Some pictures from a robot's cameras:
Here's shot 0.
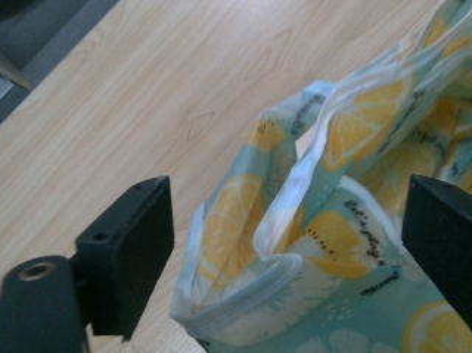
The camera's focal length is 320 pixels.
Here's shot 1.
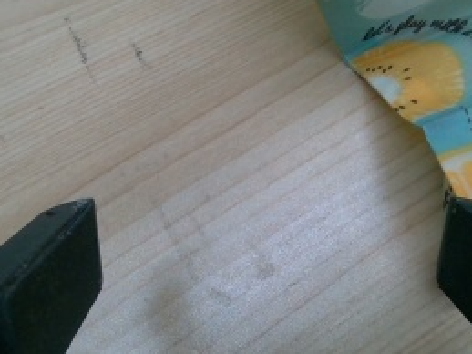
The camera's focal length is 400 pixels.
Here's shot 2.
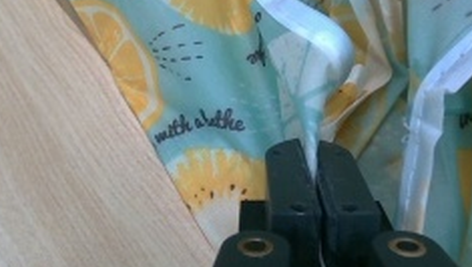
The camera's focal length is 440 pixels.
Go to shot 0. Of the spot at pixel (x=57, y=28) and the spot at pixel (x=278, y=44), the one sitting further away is the spot at pixel (x=57, y=28).
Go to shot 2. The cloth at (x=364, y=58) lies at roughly 10.9 cm from the camera.
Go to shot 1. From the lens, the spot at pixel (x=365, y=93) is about 14.4 cm away.
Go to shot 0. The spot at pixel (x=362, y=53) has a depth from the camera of 24.2 cm.
